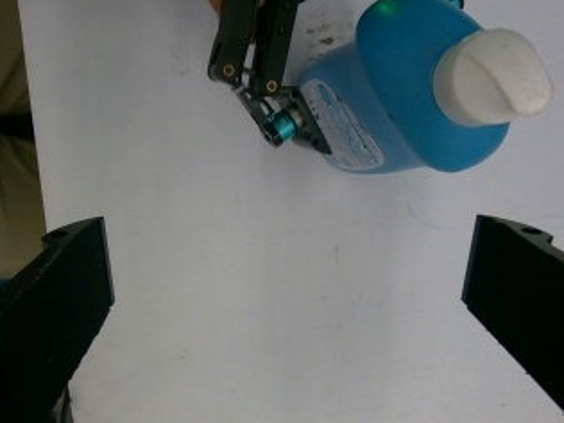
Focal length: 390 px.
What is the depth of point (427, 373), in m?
0.350
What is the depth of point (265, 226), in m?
0.327
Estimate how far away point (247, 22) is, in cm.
17.7
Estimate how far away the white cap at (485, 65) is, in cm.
13.4
